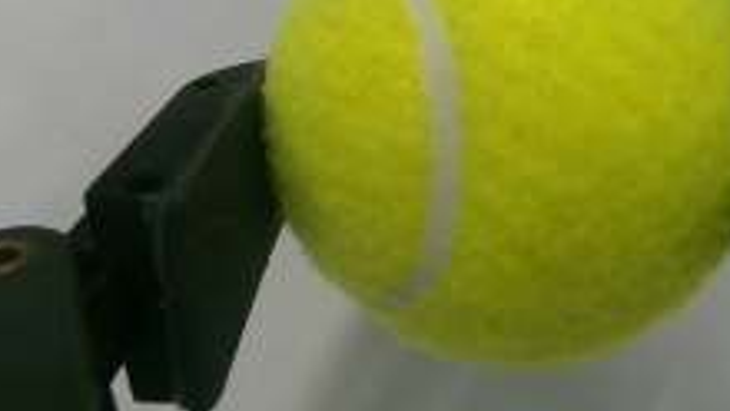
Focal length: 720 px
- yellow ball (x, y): <515, 111>
